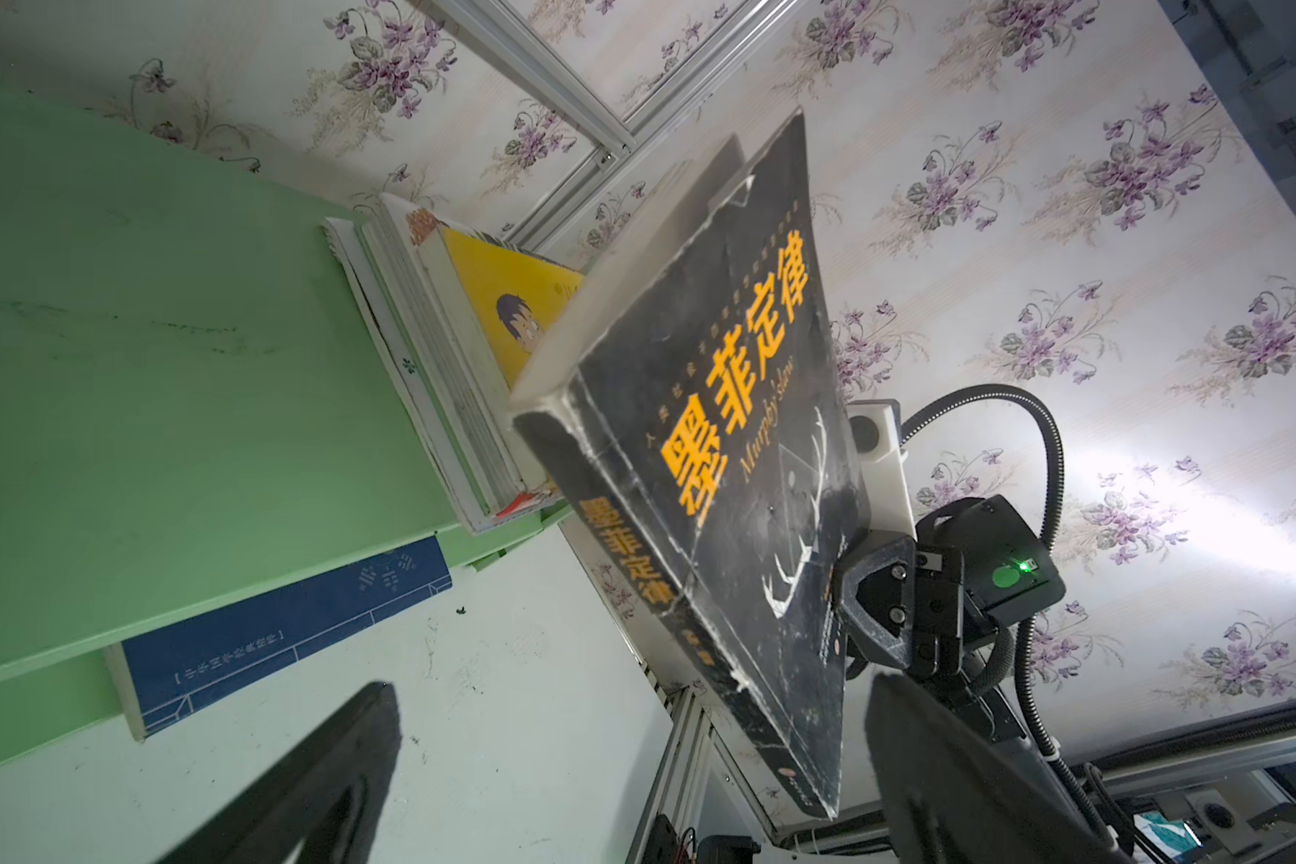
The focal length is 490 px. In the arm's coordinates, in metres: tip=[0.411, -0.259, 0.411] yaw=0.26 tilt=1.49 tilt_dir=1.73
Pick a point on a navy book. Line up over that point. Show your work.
Navy book: pixel (277, 637)
Going straight down, the gripper lands at: (311, 861)
Error right in the image ≈ -0.018 m
Error up in the image ≈ 0.115 m
Image right, in the arm's axes = (cos(yaw), sin(yaw)) = (cos(0.26), sin(0.26)) = (0.966, 0.257)
Image up, in the arm's axes = (-sin(yaw), cos(yaw)) = (-0.257, 0.966)
Move = error right × image right + error up × image up = -0.018 × (0.966, 0.257) + 0.115 × (-0.257, 0.966) = (-0.047, 0.106) m
Target = tip + move = (0.411, -0.259) + (-0.047, 0.106) = (0.364, -0.153) m
Length of the move = √((-0.047)² + 0.106²) = 0.116 m
Lined up before the move (within 0.02 m)? 0.116 ≥ 0.02, so no
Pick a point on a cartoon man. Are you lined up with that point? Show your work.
Cartoon man: pixel (508, 300)
Going straight down, the gripper lands at: (311, 861)
Error right in the image ≈ -0.043 m (measured in the arm's xy plane; from this camera angle, the point appears right of the landing spot)
Error up in the image ≈ 0.228 m
Image right, in the arm's axes = (cos(yaw), sin(yaw)) = (cos(0.26), sin(0.26)) = (0.966, 0.257)
Image up, in the arm's axes = (-sin(yaw), cos(yaw)) = (-0.257, 0.966)
Move = error right × image right + error up × image up = -0.043 × (0.966, 0.257) + 0.228 × (-0.257, 0.966) = (-0.100, 0.209) m
Target = tip + move = (0.411, -0.259) + (-0.100, 0.209) = (0.311, -0.050) m
Length of the move = √((-0.100)² + 0.209²) = 0.232 m
Lined up (within 0.02 m)? 0.232 ≥ 0.02, so no
